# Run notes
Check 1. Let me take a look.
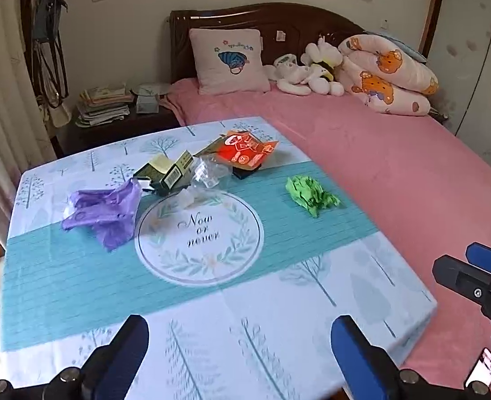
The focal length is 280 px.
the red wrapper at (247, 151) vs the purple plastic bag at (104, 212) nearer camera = the purple plastic bag
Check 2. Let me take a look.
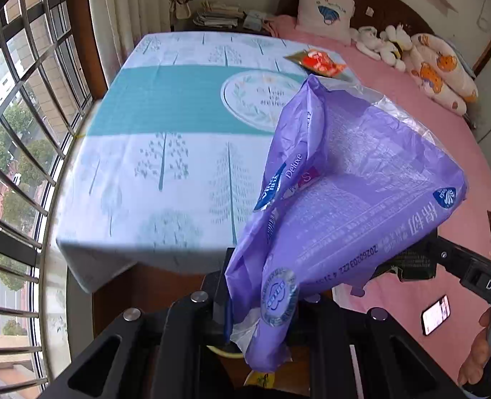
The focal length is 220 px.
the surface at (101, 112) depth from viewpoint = 0.342m
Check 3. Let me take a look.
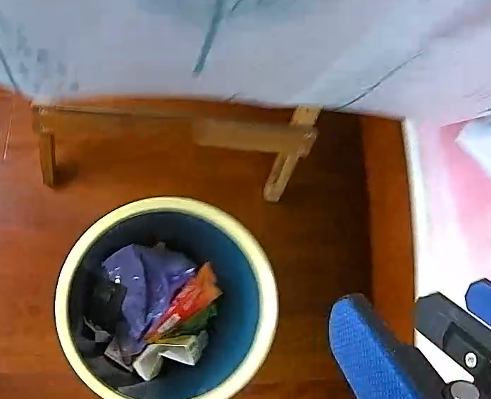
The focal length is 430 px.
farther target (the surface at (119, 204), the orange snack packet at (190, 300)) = the surface at (119, 204)
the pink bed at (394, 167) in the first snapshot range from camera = 0.956m
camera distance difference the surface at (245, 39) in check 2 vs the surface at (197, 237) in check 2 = 0.278m
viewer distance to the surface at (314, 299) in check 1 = 0.352m
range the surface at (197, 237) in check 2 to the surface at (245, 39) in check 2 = 0.606m
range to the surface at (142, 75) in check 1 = 1.330m
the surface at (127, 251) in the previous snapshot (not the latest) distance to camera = 0.253m
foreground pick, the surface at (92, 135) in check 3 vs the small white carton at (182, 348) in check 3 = the small white carton at (182, 348) in check 3
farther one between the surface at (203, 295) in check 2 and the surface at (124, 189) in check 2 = the surface at (124, 189) in check 2
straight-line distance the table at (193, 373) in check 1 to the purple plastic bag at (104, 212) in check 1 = 0.259m
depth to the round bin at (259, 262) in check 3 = 0.494m
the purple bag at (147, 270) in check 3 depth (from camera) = 0.546m
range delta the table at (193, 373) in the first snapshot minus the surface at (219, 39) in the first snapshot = -0.936m
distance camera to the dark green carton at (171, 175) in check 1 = 0.458m
